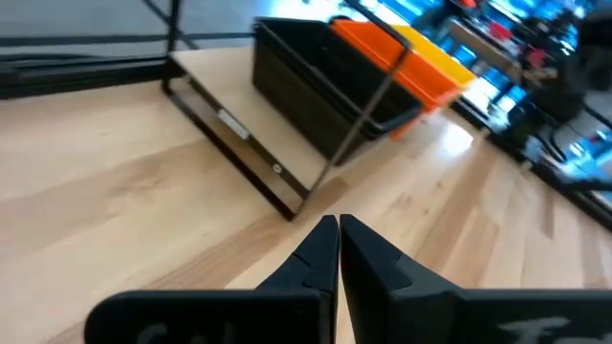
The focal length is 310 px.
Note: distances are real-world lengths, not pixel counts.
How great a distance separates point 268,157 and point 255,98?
0.242 ft

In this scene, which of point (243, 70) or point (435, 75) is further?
point (435, 75)

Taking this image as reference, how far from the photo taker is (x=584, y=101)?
56.8 centimetres

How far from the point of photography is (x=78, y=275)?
0.619ft

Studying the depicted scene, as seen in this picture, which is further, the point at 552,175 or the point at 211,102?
the point at 552,175

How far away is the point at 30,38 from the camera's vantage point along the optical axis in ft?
4.80

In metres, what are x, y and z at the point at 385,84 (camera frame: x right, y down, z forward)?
(0.047, -0.055, 0.189)

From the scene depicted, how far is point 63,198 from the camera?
8.44 inches

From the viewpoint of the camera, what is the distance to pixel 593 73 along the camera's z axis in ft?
1.51

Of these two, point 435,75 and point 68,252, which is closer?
point 68,252

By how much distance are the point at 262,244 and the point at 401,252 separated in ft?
0.65

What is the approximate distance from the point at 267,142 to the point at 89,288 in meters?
0.17

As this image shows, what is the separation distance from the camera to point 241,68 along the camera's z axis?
0.34 m

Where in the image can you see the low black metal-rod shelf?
(277, 186)

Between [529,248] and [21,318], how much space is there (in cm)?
54.7

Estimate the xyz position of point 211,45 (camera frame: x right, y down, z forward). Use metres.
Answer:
(-0.690, -0.921, 2.186)

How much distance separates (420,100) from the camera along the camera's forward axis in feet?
1.06

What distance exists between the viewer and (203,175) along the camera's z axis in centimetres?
28.0
